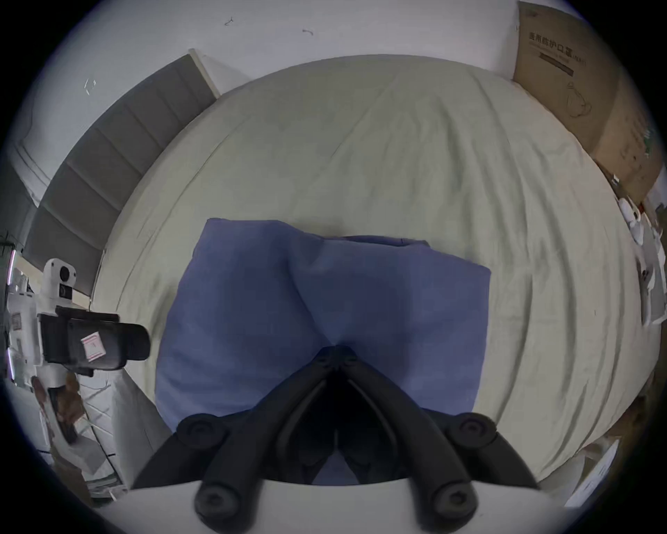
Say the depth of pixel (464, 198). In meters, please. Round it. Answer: approximately 0.15 meters
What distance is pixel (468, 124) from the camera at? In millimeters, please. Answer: approximately 191 millimeters
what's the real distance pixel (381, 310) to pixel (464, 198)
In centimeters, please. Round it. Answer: approximately 14 centimeters
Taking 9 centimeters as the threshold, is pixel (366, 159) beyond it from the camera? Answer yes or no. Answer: yes
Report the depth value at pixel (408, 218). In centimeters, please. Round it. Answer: approximately 15 centimeters
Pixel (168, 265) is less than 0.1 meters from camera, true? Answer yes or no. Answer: no
